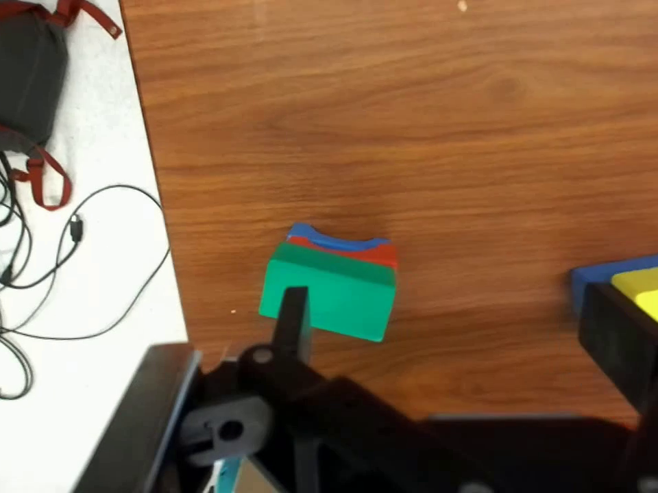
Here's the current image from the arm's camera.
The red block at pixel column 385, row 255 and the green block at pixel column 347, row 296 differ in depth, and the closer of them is the green block.
